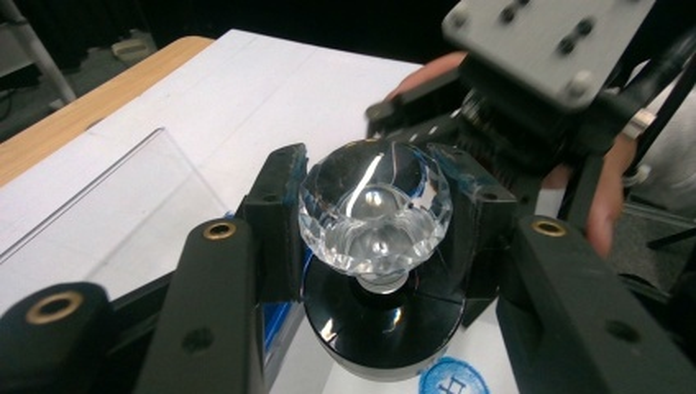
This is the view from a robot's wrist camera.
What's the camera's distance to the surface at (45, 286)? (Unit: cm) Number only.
18.6
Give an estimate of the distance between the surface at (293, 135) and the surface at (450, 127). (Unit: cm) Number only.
23.5
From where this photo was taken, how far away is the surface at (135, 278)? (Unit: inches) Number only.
10.4
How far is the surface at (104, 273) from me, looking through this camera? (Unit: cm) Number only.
26.8
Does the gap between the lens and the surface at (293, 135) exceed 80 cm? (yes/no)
no
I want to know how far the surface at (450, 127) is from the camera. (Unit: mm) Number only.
179
